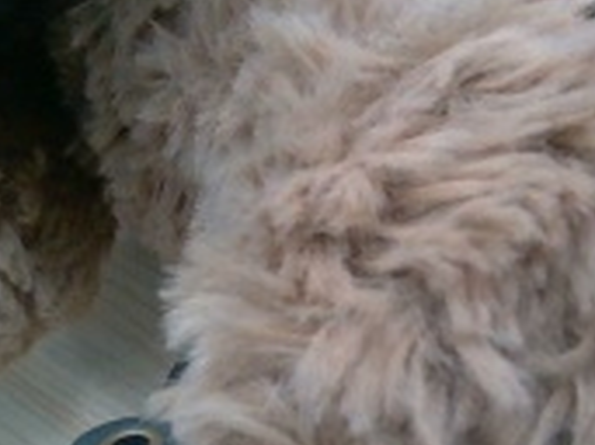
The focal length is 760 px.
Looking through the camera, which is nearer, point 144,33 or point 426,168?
point 426,168

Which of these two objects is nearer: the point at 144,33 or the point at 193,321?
the point at 193,321

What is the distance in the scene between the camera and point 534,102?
6.9 cm

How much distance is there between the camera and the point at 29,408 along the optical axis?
203mm

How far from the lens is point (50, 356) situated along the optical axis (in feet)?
0.708

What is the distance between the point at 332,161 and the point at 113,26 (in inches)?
2.24

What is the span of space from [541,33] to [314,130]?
0.078 ft

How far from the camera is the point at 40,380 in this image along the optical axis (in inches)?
8.26

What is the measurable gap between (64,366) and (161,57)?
5.25 inches

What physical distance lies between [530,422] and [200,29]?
62 mm

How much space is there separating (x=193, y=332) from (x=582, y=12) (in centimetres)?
5.0

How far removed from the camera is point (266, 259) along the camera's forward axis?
2.76 inches

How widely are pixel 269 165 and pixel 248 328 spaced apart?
17 millimetres

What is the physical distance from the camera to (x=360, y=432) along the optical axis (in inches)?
2.33

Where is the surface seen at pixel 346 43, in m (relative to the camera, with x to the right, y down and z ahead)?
(0.005, -0.018, 0.078)

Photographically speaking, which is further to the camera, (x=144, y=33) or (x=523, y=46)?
(x=144, y=33)

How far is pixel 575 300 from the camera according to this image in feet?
0.203

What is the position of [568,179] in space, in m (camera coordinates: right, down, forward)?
(0.024, -0.004, 0.064)

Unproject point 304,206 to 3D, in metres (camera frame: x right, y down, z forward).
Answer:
(0.001, -0.001, 0.069)

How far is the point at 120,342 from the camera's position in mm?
211

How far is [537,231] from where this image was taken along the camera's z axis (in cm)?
6.2
